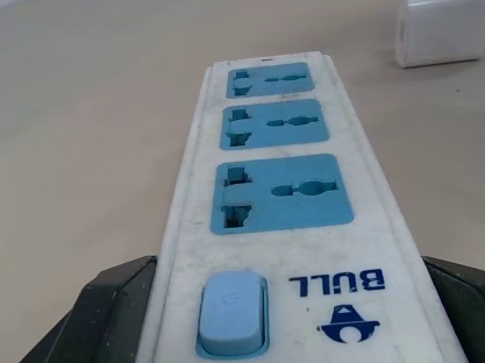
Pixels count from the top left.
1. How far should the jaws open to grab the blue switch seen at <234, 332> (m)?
0.011 meters
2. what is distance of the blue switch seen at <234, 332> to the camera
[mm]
74 millimeters
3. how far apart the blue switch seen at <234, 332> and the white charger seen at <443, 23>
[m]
0.241 meters
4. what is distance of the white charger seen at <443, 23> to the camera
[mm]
244 millimeters
